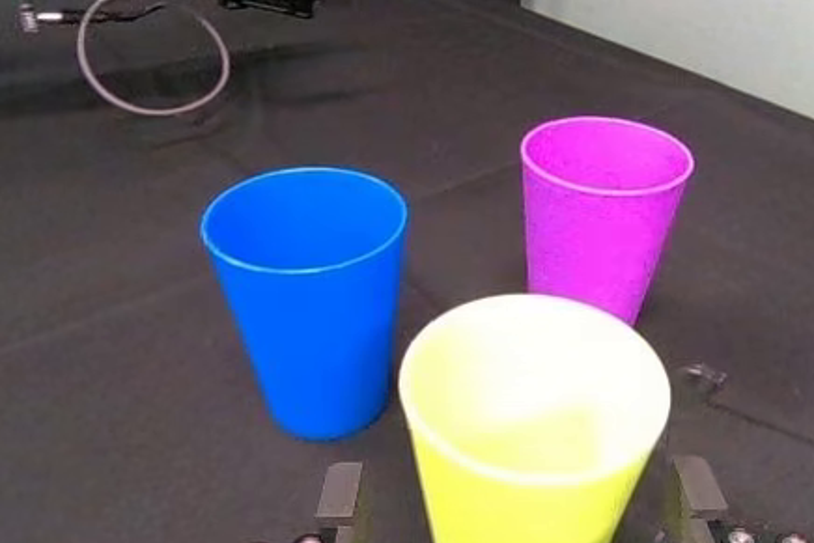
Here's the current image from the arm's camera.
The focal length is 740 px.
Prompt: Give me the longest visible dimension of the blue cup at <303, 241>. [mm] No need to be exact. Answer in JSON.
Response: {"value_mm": 94}

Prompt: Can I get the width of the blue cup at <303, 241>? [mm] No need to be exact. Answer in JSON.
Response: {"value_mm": 52}

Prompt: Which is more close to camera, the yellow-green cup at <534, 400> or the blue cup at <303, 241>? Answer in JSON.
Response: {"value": "yellow-green cup"}

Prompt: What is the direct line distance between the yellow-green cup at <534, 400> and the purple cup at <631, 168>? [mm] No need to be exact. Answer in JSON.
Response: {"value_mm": 135}

